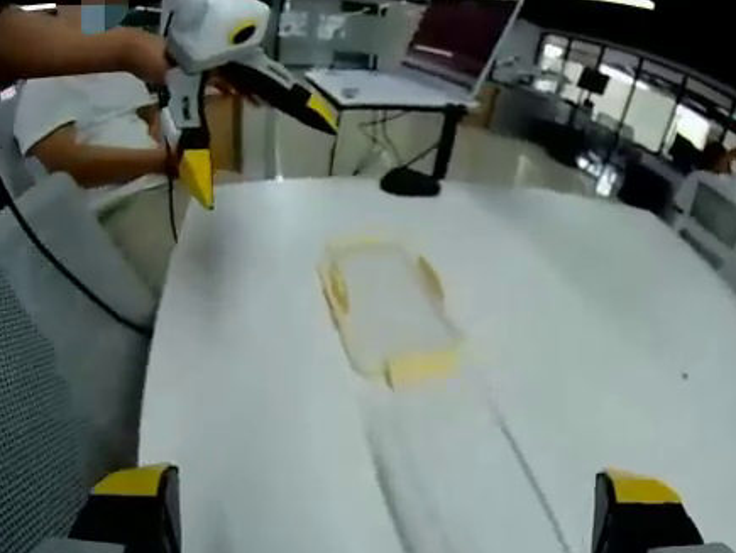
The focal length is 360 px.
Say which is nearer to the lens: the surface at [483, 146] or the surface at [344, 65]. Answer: The surface at [483, 146].
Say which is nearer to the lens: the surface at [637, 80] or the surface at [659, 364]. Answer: The surface at [659, 364].
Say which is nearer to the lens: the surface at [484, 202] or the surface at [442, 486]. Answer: The surface at [442, 486].
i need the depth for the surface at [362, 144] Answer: 1046 millimetres.
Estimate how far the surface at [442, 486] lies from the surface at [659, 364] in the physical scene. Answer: 332 millimetres.
